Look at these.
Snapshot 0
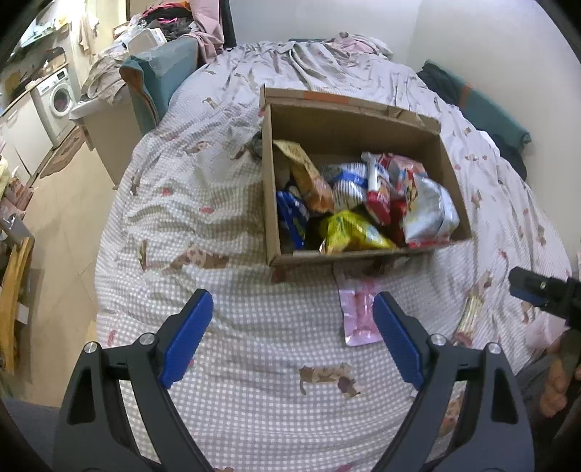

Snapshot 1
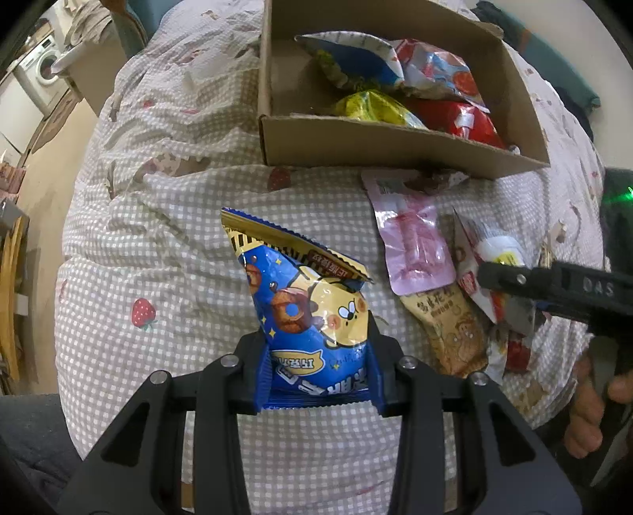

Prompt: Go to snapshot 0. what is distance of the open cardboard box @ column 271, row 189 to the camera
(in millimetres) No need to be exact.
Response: 216 mm

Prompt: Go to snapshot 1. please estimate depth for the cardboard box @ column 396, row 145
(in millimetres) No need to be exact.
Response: 147 mm

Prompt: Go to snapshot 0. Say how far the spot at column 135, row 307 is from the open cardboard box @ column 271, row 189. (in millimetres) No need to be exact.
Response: 216 mm

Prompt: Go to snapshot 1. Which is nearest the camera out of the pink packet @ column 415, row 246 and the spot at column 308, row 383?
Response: The spot at column 308, row 383

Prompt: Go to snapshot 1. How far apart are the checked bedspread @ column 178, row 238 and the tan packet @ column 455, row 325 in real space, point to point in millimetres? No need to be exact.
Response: 221 mm

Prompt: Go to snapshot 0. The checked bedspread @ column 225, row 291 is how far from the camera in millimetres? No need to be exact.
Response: 234 mm

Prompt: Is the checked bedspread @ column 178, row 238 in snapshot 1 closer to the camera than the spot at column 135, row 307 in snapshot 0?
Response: Yes

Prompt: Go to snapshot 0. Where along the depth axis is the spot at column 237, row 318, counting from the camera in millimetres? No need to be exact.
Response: 225 mm

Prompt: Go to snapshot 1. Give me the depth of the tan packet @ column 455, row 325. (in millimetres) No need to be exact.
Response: 164 mm

